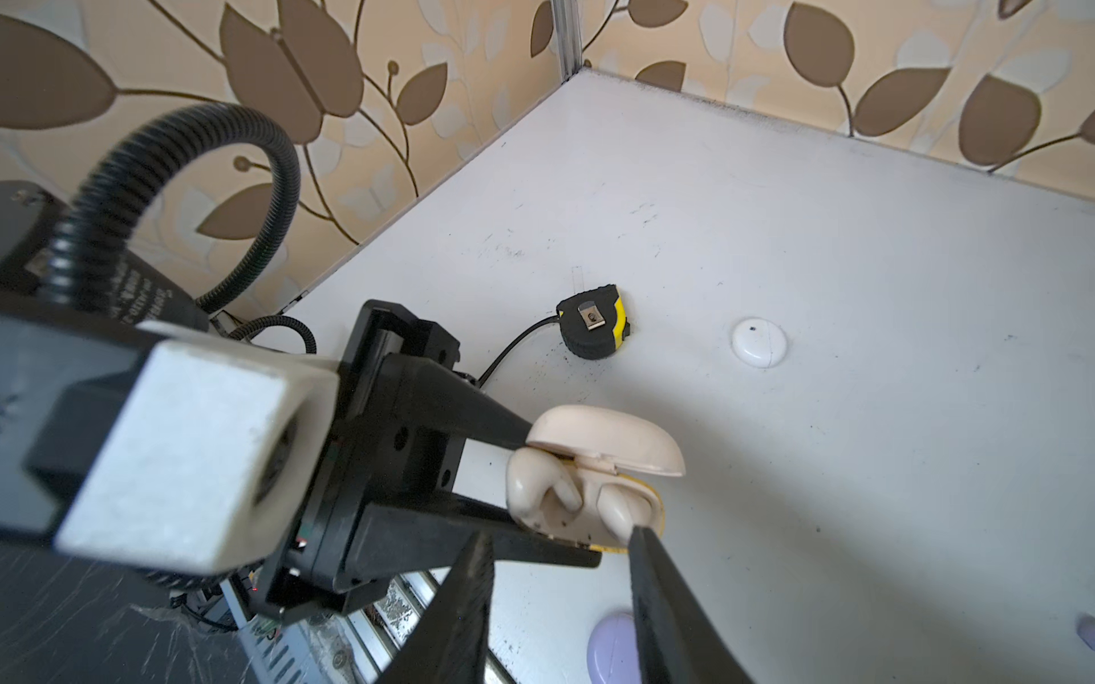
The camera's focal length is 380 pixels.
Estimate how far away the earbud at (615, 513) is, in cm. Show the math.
True span ≈ 1.4 cm
Edges: (604, 524), (637, 494)
Span in the image = √((637 − 604)² + (524 − 494)²) = 45 px
Distance = focal length × true span / span in the image = 380 × 1.4 / 45 = 11.8 cm
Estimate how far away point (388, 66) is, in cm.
54.0
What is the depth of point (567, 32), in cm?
73.0
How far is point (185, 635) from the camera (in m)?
0.32
